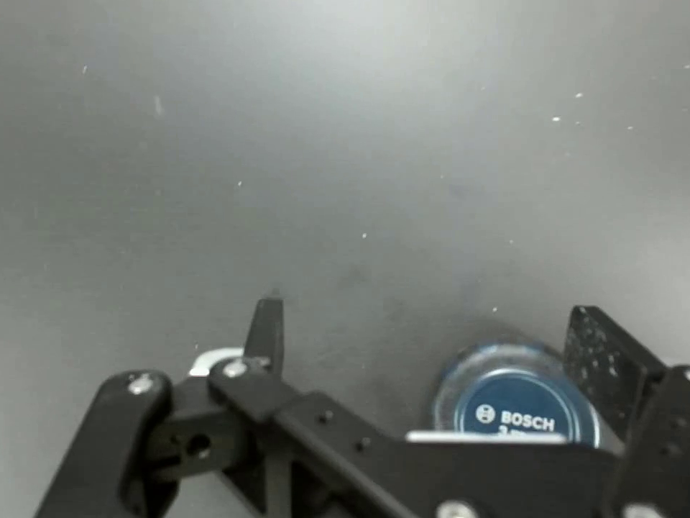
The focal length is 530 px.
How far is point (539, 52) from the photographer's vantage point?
0.232 metres

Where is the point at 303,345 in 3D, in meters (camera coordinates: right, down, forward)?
(-0.020, 0.041, 0.248)

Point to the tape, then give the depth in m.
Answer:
[516, 403], 0.192 m

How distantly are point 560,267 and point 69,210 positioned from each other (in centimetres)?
25.0

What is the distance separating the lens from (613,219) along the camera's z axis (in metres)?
0.221

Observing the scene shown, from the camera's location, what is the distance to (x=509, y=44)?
0.771 ft

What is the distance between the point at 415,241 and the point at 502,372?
0.071 meters

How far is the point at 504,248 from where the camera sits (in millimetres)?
230

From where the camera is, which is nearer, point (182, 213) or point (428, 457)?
point (428, 457)

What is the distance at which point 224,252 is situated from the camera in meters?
0.260

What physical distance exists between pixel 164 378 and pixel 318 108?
6.91 inches

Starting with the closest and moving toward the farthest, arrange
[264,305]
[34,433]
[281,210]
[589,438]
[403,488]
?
[403,488] < [264,305] < [589,438] < [281,210] < [34,433]

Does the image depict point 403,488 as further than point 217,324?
No

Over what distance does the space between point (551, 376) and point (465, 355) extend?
0.040 metres

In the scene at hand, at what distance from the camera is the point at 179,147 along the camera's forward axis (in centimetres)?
27.0

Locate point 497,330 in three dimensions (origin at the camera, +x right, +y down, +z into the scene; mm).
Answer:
(65, 31, 228)

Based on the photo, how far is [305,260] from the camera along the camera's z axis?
250mm

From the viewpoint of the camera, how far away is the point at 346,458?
0.269 feet
